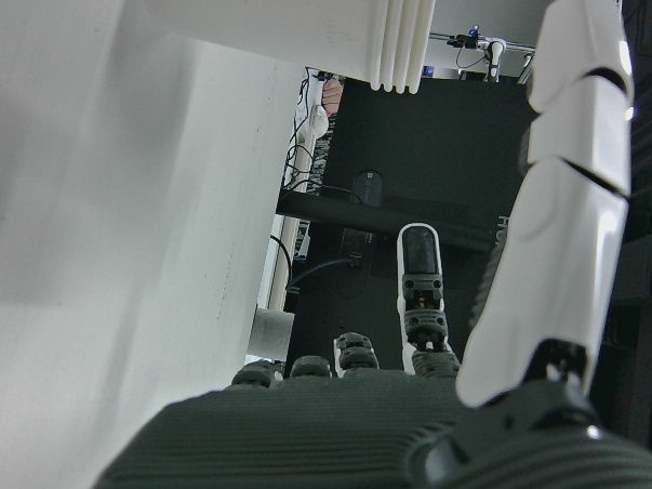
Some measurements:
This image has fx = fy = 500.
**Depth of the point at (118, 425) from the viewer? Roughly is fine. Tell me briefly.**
It's roughly 10 inches from the lens.

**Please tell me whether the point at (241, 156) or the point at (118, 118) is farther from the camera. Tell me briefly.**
The point at (241, 156) is further.

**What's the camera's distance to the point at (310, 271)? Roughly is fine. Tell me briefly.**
About 28 inches from the camera.

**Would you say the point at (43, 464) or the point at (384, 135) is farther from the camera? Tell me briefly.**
The farther one is the point at (384, 135).

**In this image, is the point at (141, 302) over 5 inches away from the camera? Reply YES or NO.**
YES.

